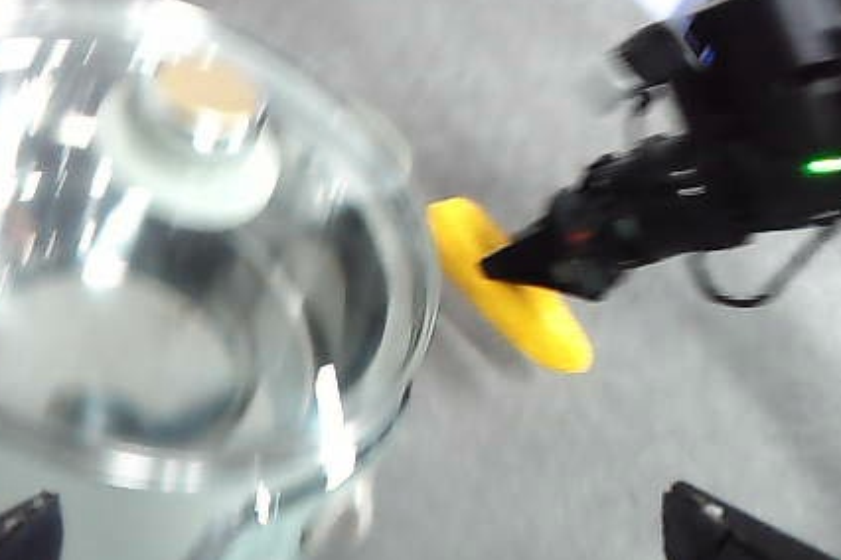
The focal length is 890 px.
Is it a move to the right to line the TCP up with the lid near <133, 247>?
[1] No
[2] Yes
[1] No
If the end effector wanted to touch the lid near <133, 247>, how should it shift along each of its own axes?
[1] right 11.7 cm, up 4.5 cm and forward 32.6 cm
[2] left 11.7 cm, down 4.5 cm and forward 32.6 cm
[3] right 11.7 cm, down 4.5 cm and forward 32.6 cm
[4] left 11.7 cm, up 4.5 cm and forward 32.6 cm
[2] left 11.7 cm, down 4.5 cm and forward 32.6 cm
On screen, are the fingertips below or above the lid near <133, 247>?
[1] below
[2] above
[1] below
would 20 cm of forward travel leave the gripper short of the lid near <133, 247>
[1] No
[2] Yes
[2] Yes
